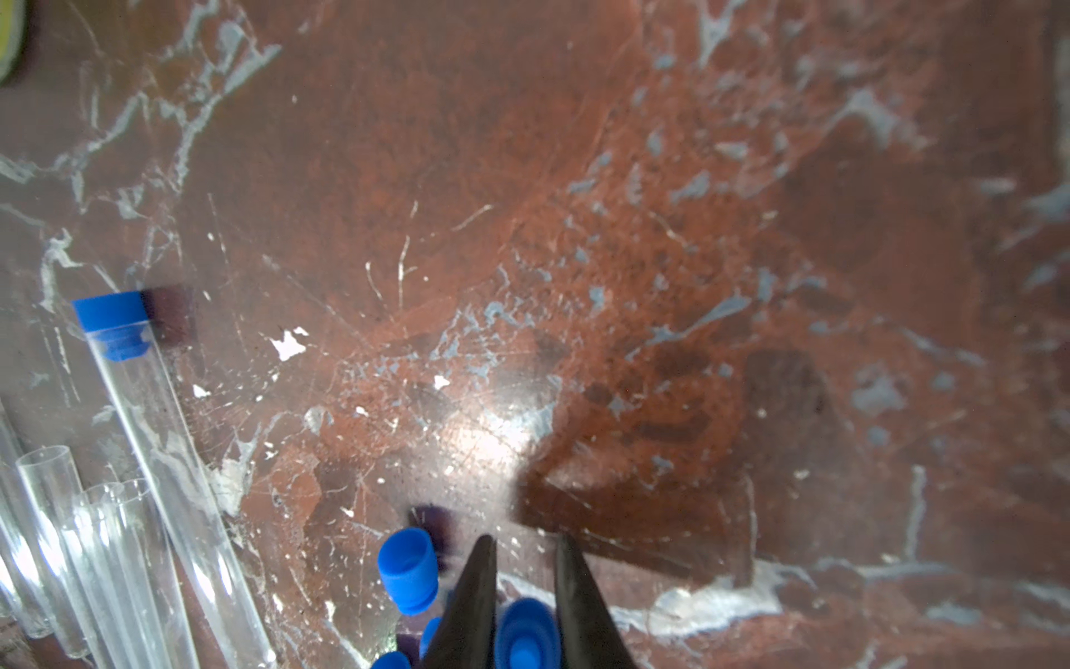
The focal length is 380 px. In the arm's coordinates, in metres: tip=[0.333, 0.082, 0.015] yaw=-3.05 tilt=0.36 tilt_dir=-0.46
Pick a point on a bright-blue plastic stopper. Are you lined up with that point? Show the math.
Bright-blue plastic stopper: pixel (436, 621)
Where the gripper would land: (524, 551)
Error right in the picture ≈ -0.007 m
Error up in the picture ≈ 0.011 m, ignoring height (the point only appears below the landing spot because of the viewpoint)
Picture right, in the arm's axes = (cos(yaw), sin(yaw)) = (cos(-3.05), sin(-3.05)) = (-0.996, -0.091)
Picture up, in the arm's axes = (-sin(yaw), cos(yaw)) = (0.091, -0.996)
Move = error right * picture right + error up * picture up = -0.007 * (-0.996, -0.091) + 0.011 * (0.091, -0.996) = (0.008, -0.010) m
Goal = tip + move = (0.333, 0.082) + (0.008, -0.010) = (0.341, 0.072) m
Length of the move = sqrt(0.008^2 + (-0.010)^2) = 0.013 m
Lined up (within 0.02 m)? 0.013 < 0.02, so yes
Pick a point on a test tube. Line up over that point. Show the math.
Test tube: pixel (113, 316)
Where the gripper would land: (524, 551)
Error right in the picture ≈ -0.139 m
Error up in the picture ≈ 0.048 m
Picture right, in the arm's axes = (cos(yaw), sin(yaw)) = (cos(-3.05), sin(-3.05)) = (-0.996, -0.091)
Picture up, in the arm's axes = (-sin(yaw), cos(yaw)) = (0.091, -0.996)
Move = error right * picture right + error up * picture up = -0.139 * (-0.996, -0.091) + 0.048 * (0.091, -0.996) = (0.143, -0.035) m
Goal = tip + move = (0.333, 0.082) + (0.143, -0.035) = (0.476, 0.047) m
Length of the move = sqrt(0.143^2 + (-0.035)^2) = 0.147 m
Already lined up (within 0.02 m)? 0.147 >= 0.02, so no
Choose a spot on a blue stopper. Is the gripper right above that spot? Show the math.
Blue stopper: pixel (407, 561)
Where the gripper would land: (524, 551)
Error right in the picture ≈ -0.034 m
Error up in the picture ≈ -0.011 m
Picture right, in the arm's axes = (cos(yaw), sin(yaw)) = (cos(-3.05), sin(-3.05)) = (-0.996, -0.091)
Picture up, in the arm's axes = (-sin(yaw), cos(yaw)) = (0.091, -0.996)
Move = error right * picture right + error up * picture up = -0.034 * (-0.996, -0.091) + (-0.011) * (0.091, -0.996) = (0.033, 0.014) m
Goal = tip + move = (0.333, 0.082) + (0.033, 0.014) = (0.366, 0.096) m
Length of the move = sqrt(0.033^2 + 0.014^2) = 0.036 m
Lined up (within 0.02 m)? 0.036 >= 0.02, so no
